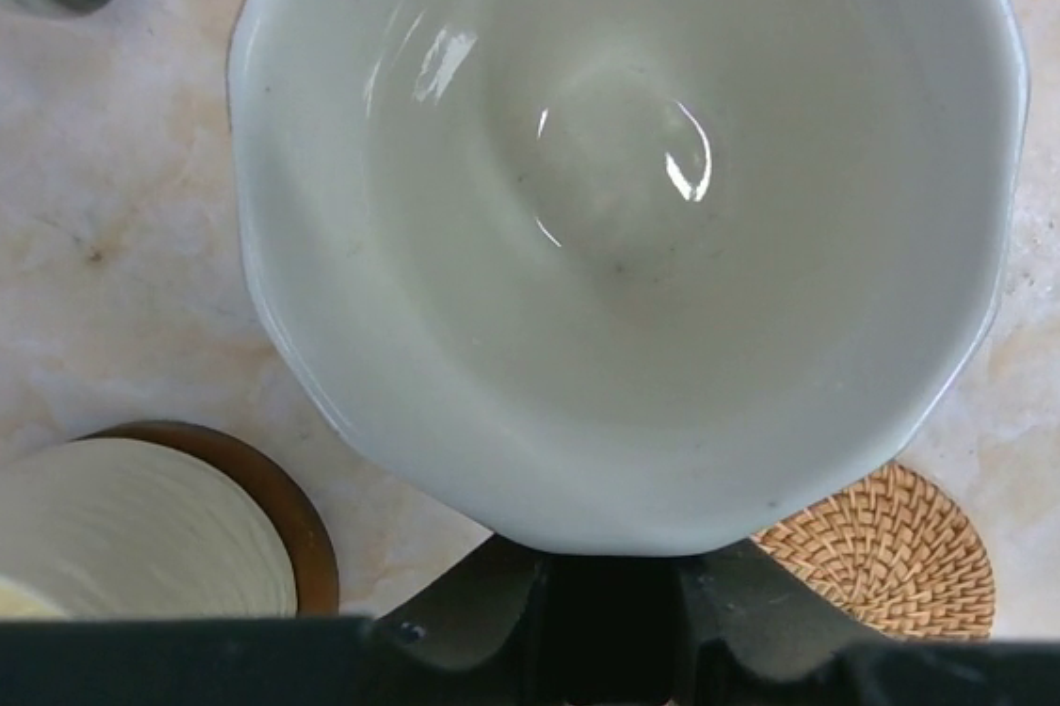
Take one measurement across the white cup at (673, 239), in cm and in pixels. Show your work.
True size ≈ 8.0 cm
Edges: (243, 239), (1006, 239)
Size in pixels = 1006 − 243 = 763 px
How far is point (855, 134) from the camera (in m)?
0.095
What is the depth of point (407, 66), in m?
0.099
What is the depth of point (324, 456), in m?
0.258
